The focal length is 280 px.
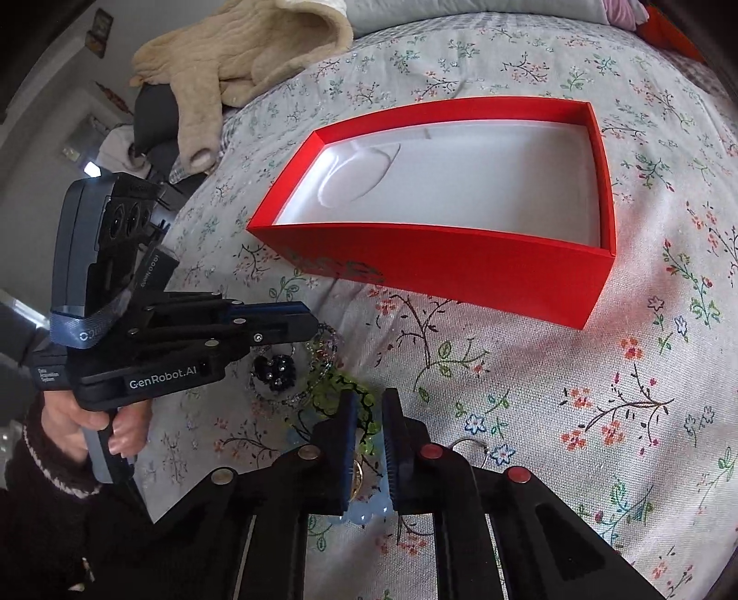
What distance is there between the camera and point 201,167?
632 mm

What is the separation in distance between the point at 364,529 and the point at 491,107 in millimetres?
211

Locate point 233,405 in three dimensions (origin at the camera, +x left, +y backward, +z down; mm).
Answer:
(98, -182, 58)

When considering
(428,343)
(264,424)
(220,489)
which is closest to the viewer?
(220,489)

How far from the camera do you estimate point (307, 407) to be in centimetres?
14.3

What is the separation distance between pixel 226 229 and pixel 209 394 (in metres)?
0.194

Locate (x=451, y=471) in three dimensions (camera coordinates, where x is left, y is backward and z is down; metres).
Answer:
(-0.022, -0.068, 0.040)

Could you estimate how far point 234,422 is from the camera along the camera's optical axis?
0.175 metres

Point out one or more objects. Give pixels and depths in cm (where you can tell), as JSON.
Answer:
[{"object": "dark charm", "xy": [275, 369], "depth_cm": 16.3}, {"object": "small ring", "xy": [467, 445]}, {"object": "bedspread", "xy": [600, 392], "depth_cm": 8.4}, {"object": "beige sweater", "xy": [258, 51]}, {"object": "pale blue bead bracelet", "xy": [364, 509]}]

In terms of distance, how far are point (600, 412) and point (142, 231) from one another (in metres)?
0.260

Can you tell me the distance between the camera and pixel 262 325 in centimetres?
14.4

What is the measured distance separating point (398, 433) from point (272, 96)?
24.10 inches

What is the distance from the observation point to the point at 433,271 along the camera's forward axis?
4.36 inches

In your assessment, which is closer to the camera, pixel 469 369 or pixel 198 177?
pixel 469 369

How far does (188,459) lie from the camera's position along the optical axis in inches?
7.09

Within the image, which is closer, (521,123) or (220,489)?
(220,489)

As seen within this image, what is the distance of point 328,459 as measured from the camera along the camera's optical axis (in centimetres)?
7.8

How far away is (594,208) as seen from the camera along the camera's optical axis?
0.072m
